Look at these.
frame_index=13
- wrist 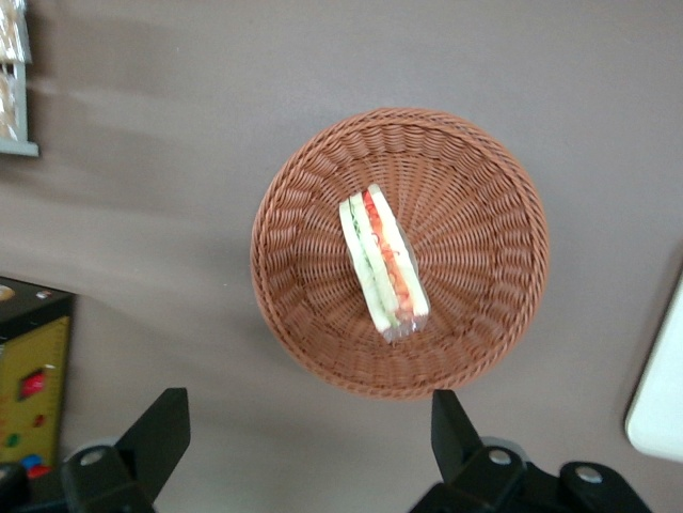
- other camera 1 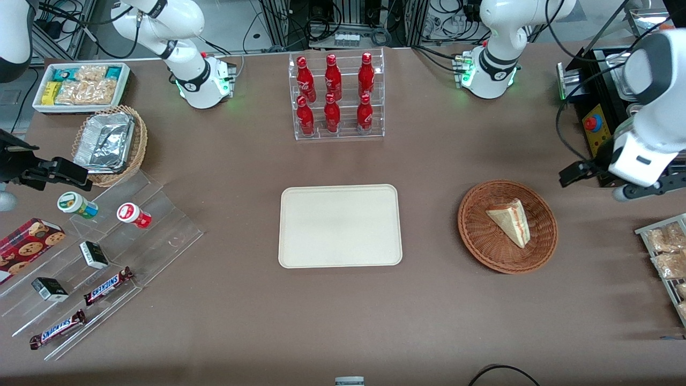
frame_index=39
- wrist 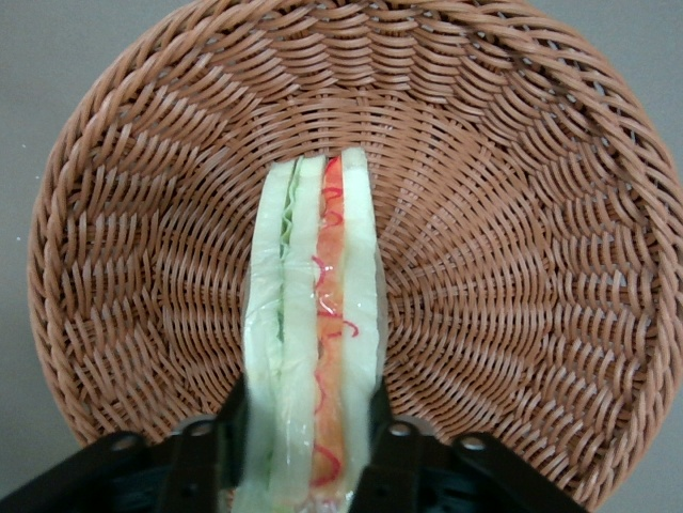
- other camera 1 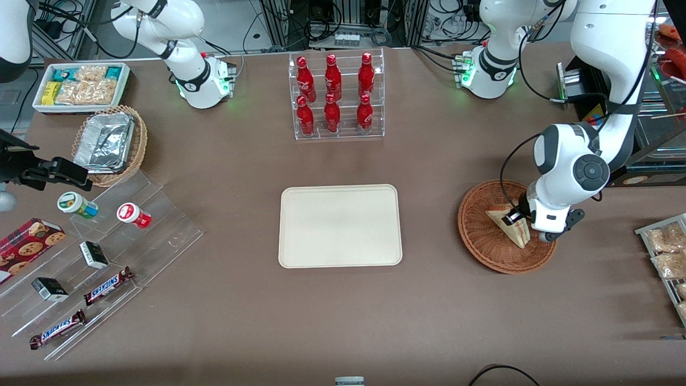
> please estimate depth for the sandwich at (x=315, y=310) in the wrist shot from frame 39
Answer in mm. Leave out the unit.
152
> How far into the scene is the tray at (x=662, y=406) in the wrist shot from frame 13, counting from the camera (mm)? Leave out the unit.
485
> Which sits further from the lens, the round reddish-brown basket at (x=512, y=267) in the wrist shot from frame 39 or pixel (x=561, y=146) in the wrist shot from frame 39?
round reddish-brown basket at (x=512, y=267) in the wrist shot from frame 39
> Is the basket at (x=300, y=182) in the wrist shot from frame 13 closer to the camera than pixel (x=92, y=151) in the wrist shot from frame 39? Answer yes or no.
no
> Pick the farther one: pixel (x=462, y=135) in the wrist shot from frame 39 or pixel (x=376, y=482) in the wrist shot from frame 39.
pixel (x=462, y=135) in the wrist shot from frame 39
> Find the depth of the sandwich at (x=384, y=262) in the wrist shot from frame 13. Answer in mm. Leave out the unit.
369
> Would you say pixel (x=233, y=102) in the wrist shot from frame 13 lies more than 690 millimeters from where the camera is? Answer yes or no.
no
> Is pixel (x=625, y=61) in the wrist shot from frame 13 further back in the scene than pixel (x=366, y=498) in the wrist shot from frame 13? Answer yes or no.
no
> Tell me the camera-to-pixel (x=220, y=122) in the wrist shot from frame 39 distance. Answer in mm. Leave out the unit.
199
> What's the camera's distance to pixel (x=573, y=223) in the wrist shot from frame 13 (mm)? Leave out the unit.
451
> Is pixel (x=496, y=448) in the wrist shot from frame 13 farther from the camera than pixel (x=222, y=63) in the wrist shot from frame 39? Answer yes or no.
no
